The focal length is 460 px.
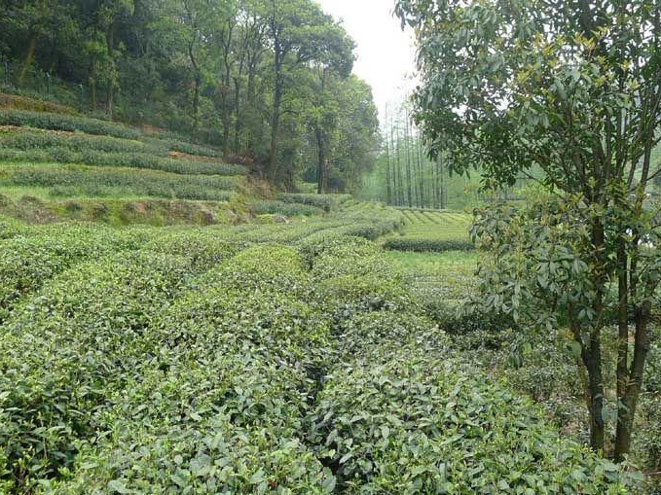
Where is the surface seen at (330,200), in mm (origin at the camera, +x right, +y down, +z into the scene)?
(53, -2842, 28378)

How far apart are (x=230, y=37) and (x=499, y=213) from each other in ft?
92.2

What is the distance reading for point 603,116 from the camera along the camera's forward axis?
2728 mm

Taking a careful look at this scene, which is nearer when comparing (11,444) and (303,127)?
(11,444)

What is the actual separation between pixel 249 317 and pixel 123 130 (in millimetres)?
23408

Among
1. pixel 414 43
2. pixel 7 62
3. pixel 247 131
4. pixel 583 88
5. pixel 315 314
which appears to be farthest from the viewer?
pixel 247 131

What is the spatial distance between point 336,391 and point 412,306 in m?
2.31

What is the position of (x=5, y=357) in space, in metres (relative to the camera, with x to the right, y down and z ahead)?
(-2.05, 0.70, 3.15)

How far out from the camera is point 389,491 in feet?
6.48

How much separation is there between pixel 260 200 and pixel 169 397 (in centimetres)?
2353

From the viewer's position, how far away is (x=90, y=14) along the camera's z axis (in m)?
27.3

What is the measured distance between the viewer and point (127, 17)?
28.8 metres

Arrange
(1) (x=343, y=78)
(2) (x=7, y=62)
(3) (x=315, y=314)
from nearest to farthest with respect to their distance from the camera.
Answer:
(3) (x=315, y=314) → (2) (x=7, y=62) → (1) (x=343, y=78)

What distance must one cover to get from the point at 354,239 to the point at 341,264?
3799mm

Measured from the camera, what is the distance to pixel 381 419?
2.37 metres

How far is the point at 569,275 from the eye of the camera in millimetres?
2390

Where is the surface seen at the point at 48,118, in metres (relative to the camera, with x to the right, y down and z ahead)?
(-12.19, -5.63, 21.37)

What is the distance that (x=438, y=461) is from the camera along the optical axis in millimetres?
1998

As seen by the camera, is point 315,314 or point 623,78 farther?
point 315,314

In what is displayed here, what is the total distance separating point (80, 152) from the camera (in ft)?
64.6

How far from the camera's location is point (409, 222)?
29.0 m

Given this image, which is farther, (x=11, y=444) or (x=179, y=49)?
(x=179, y=49)

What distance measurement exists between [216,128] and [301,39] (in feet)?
28.9
